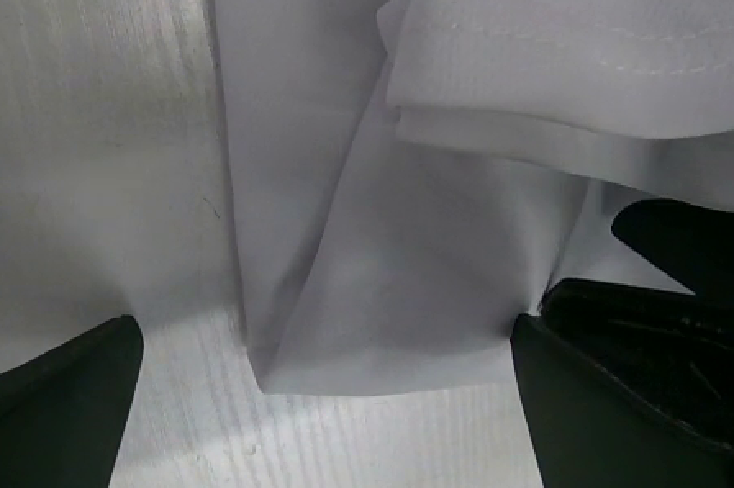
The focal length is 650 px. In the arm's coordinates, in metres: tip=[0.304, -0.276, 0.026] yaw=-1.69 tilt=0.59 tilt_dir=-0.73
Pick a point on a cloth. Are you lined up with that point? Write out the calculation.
Cloth: at (466, 167)
Going straight down, the gripper lands at: (316, 322)
Offset right in the image ≈ 0.033 m
Offset up in the image ≈ 0.037 m
Image right, in the arm's axes = (cos(yaw), sin(yaw)) = (cos(-1.69), sin(-1.69)) = (-0.119, -0.993)
Image up, in the arm's axes = (-sin(yaw), cos(yaw)) = (0.993, -0.119)
Move = offset right × image right + offset up × image up = 0.033 × (-0.119, -0.993) + 0.037 × (0.993, -0.119) = (0.033, -0.037) m
Target = tip + move = (0.304, -0.276) + (0.033, -0.037) = (0.337, -0.313) m
Length of the move = √(0.033² + (-0.037)²) = 0.050 m
Lined up (within 0.02 m)? 0.050 ≥ 0.02, so no
